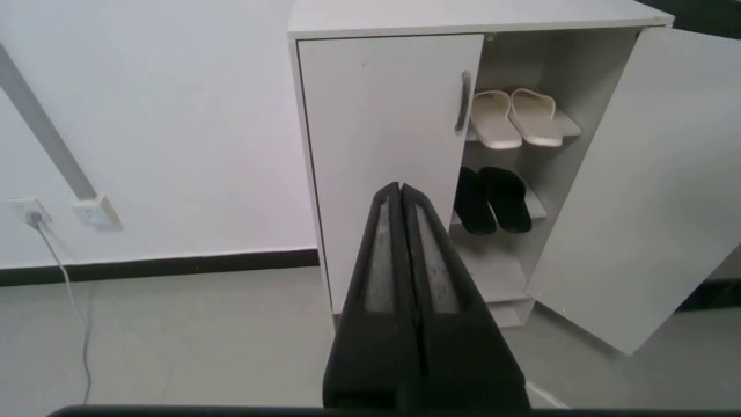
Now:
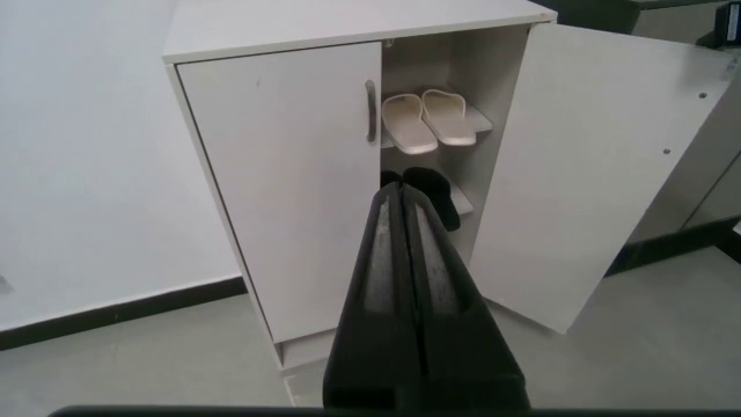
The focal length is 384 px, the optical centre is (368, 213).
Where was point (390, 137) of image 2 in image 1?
[475, 131]
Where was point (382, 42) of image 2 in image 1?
[485, 35]
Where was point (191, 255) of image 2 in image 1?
[268, 222]
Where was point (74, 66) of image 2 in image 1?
[202, 40]
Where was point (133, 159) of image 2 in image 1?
[235, 127]
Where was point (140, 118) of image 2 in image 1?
[247, 91]
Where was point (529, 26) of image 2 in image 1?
[640, 29]
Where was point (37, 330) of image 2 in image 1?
[134, 268]
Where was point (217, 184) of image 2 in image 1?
[312, 154]
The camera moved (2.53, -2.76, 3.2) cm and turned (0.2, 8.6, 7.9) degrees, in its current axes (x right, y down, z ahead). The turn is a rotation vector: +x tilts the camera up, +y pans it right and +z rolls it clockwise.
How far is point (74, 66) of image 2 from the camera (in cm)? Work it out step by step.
Match in image 1: (202, 40)
Lens distortion: small
With the camera's turn undone = (202, 40) rotated by (-0.2, -8.6, -7.9) degrees = (104, 57)
Parallax in x = 104 - 74 = 30 px
Pixels from centre = 104 - 368 = -264 px
Depth = (focal length * move right - pixels from centre * move ahead) / parallax = (384 * 2.53 - (-264) * 3.2) / 30 = (971.52 - (-844.8)) / 30 = 1816.32 / 30 = 60.5 cm
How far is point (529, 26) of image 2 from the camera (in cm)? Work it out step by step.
Match in image 1: (640, 29)
Lens distortion: small
With the camera's turn undone = (640, 29) rotated by (-0.2, -8.6, -7.9) degrees = (537, 17)
Parallax in y = 17 - 26 = -9 px, too small to triangulate
Estimated depth ≈ 51.8 cm
